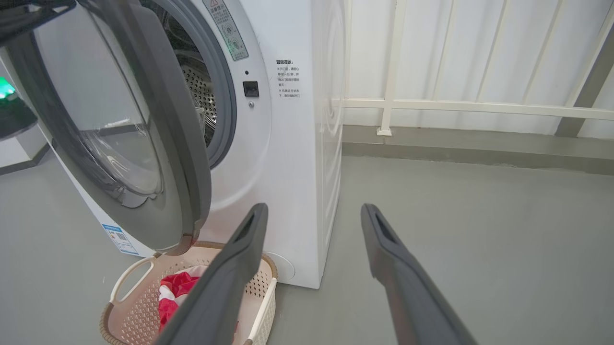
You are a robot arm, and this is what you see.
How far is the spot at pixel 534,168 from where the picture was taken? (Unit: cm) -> about 105.0cm
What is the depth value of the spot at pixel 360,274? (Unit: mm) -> about 638mm
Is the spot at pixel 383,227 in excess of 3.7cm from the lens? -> yes
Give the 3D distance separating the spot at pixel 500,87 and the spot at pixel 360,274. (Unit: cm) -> about 115.2cm
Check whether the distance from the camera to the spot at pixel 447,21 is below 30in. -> no
